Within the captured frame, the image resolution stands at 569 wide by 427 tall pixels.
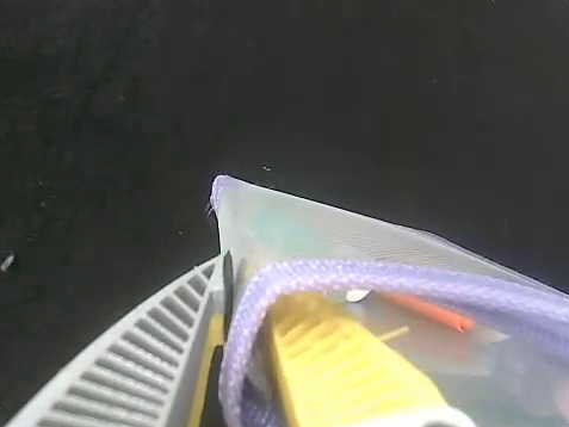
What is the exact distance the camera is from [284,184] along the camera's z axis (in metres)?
0.31

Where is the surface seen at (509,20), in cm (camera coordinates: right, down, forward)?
(15.6, -13.3, 36.7)

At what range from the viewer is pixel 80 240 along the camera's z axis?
10.71 inches

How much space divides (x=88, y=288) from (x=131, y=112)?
0.303 feet

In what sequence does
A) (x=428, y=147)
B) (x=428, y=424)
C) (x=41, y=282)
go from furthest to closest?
(x=428, y=147) → (x=41, y=282) → (x=428, y=424)

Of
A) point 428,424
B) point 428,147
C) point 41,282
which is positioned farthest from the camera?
point 428,147

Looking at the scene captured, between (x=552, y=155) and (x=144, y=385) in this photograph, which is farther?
(x=552, y=155)

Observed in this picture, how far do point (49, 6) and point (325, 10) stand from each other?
0.512 feet

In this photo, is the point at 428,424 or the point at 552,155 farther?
the point at 552,155

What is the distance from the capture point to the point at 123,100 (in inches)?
11.23

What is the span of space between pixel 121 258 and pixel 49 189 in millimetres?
49

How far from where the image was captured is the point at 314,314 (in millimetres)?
107

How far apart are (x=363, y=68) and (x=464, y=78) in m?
0.07

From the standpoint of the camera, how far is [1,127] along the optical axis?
0.875 ft

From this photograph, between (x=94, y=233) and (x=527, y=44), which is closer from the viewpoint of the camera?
(x=94, y=233)

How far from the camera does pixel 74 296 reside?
0.881 ft

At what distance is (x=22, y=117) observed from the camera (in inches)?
10.63

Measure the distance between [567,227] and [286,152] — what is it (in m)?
0.20

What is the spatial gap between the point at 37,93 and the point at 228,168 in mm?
104

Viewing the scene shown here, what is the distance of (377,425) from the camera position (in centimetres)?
7.4

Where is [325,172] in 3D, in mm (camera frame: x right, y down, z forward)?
(24, -24, 315)

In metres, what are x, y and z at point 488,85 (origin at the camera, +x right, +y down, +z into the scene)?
(0.136, -0.085, 0.356)

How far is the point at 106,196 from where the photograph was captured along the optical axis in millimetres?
278
